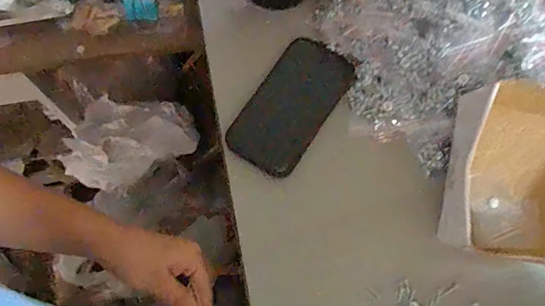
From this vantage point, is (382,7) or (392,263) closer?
(392,263)

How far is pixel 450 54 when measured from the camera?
0.434 meters

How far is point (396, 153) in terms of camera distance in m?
0.456

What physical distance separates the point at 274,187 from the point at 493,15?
282 millimetres

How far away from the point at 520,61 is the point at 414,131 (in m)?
0.122

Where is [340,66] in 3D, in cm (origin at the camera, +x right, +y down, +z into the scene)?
(7.7, -9.8, 48.0)

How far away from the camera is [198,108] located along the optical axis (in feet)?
2.684

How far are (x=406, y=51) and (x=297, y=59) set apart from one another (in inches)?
4.67

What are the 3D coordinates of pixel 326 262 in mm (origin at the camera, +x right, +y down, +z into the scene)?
(55, 112, 430)

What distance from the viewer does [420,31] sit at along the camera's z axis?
44.5 cm

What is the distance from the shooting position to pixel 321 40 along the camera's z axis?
19.24 inches

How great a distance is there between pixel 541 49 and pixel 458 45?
0.084m

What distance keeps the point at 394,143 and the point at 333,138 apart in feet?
0.217

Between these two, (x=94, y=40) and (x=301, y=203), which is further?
(x=94, y=40)

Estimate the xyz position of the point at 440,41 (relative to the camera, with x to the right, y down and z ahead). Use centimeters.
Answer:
(17.4, -11.5, 43.8)

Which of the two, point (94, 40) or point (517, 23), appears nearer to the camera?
point (517, 23)

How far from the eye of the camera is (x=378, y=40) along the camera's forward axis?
1.534 ft

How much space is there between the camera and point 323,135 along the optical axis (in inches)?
18.41

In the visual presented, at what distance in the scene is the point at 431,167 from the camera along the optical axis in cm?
45.1

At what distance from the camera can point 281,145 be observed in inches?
18.22

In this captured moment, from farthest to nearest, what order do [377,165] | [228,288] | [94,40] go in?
[94,40] → [377,165] → [228,288]

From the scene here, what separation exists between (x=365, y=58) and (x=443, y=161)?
14.1cm

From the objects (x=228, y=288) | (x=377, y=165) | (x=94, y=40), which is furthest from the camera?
(x=94, y=40)
